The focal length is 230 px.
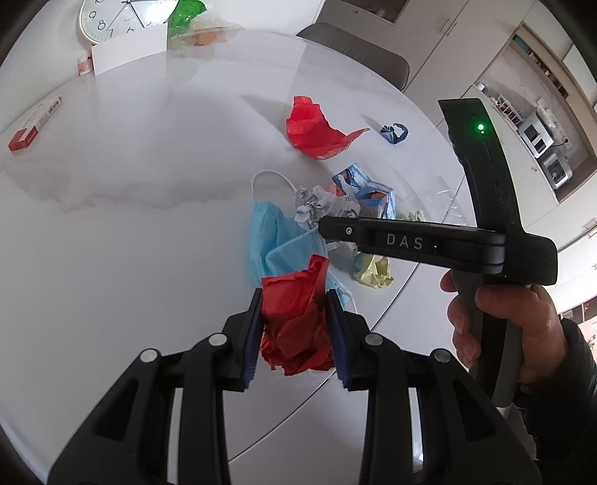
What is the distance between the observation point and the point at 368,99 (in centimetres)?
43.1

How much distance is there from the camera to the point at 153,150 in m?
0.218

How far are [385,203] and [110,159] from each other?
32.4 centimetres

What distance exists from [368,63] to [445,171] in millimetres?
559

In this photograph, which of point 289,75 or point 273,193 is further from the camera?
point 289,75

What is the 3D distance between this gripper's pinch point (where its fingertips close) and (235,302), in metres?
0.073

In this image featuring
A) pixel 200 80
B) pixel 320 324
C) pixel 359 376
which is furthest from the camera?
pixel 200 80

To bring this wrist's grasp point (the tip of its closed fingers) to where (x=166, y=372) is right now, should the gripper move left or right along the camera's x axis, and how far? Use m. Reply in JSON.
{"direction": "left", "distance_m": 0.044}

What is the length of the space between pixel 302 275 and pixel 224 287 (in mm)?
108

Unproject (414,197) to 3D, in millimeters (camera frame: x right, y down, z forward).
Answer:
(186, -72, 317)

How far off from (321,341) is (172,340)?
125mm

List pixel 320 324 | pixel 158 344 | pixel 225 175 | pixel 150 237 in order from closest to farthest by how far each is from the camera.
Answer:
1. pixel 320 324
2. pixel 158 344
3. pixel 150 237
4. pixel 225 175

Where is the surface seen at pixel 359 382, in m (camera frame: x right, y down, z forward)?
(0.021, 0.044, 0.061)

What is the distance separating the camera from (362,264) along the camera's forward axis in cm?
21.0

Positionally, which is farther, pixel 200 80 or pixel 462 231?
pixel 200 80

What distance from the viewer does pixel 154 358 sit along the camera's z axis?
0.198ft

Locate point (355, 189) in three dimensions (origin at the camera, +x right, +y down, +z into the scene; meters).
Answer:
(0.066, -0.059, 0.237)

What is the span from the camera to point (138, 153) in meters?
0.211

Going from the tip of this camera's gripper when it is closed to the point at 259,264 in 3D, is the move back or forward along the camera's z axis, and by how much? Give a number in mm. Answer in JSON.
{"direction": "forward", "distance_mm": 52}

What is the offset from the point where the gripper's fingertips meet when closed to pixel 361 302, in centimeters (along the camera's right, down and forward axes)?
(6.7, 2.3, 8.6)

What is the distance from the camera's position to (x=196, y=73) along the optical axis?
0.309 metres

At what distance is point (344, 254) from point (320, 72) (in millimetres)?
461

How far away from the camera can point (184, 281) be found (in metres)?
0.176

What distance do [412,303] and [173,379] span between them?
0.825 feet

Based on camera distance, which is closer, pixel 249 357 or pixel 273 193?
pixel 249 357

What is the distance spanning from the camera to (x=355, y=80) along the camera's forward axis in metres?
0.470

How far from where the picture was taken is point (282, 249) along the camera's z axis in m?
0.177
